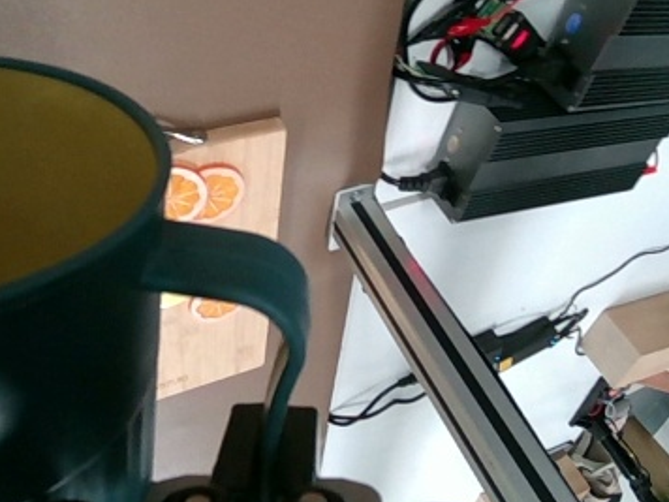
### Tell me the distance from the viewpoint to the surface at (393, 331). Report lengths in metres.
0.603 m

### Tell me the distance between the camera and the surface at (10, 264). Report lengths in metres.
0.149 m

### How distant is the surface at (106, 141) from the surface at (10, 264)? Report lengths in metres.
0.038 m

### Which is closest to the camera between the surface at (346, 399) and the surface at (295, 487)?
the surface at (295, 487)

